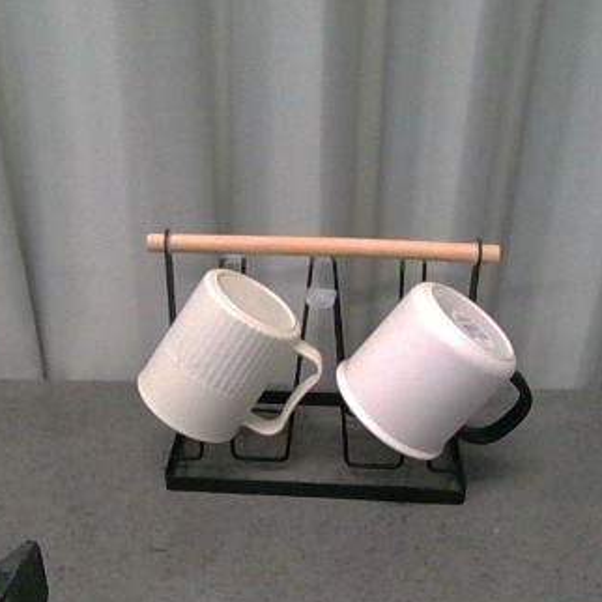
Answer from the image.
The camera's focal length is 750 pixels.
Question: How far do I need to slide sideways to line up with the cup seen at column 230, row 339?
a) left 38 mm
b) right 38 mm
Answer: a

Question: How far ahead of the fingertips, in the direction they point, is the cup seen at column 230, row 339?
a) 515 mm
b) 356 mm
Answer: b

